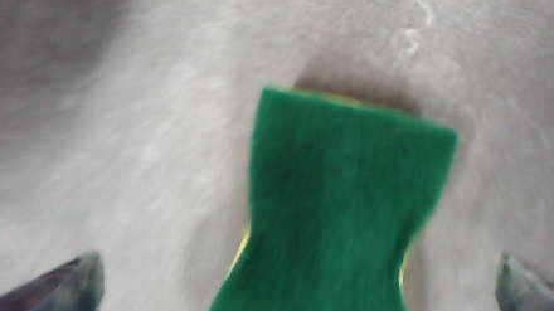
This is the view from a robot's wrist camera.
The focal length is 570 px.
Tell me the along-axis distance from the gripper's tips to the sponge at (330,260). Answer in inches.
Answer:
2.1
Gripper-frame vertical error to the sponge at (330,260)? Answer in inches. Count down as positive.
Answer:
0.9
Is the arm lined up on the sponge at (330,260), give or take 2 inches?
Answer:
Yep.
